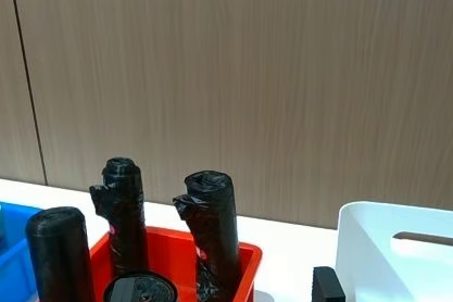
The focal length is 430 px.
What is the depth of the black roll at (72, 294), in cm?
33.0
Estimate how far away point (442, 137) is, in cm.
54.3
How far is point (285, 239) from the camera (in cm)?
61.2
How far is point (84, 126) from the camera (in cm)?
70.4
